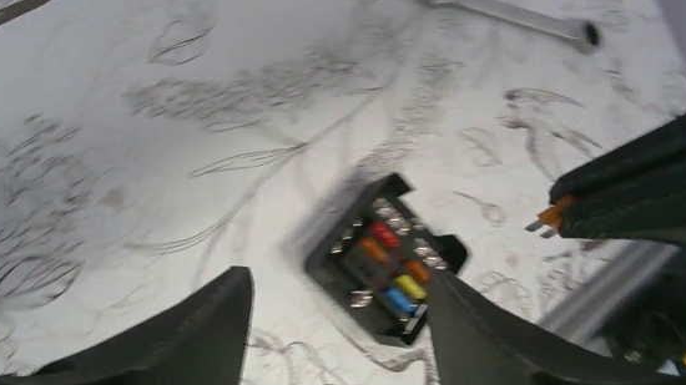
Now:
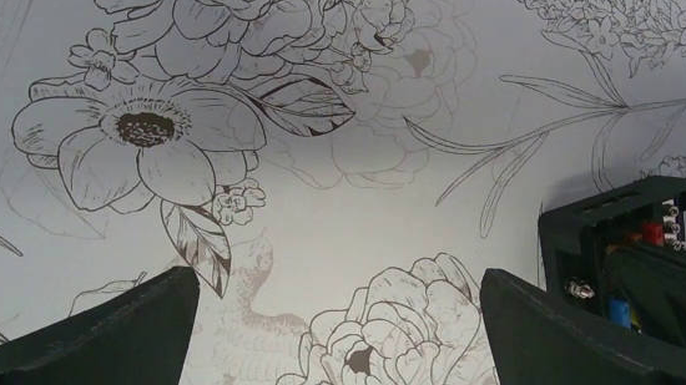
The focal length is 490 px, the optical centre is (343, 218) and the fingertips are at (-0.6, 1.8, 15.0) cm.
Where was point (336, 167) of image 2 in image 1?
[89, 312]
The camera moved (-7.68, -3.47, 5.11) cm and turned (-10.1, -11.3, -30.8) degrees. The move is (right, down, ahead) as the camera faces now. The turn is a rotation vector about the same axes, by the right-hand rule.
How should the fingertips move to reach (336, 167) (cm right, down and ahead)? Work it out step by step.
Same point in image 1: (89, 312)
Lens distortion: small
Without the rotation = (89, 312) rotated by (10.1, 11.3, 30.8) degrees = (208, 117)
Parallax in x = 208 - 336 = -128 px
Pixels from centre = 208 - 343 = -135 px
Depth = (focal length * move right - pixels from centre * move ahead) / parallax = (490 * (-7.68) - (-135) * 5.11) / (-128) = (-3763.2 - (-689.85)) / (-128) = -3073.35 / (-128) = 24.0 cm
Right of the camera = (x - centre x) * depth / focal length = (336 - 343) * 24.0 / 490 = -0.3 cm
Down from the camera = (y - centre y) * depth / focal length = (167 - 218) * 24.0 / 490 = -2.5 cm
From the fingertips = (right, down, depth) - fingertips = (-0.3, -2.5, 24.0) - (-0.6, 1.8, 15.0) = (0.3, -4.3, 9.0) cm
Between the fingers? no
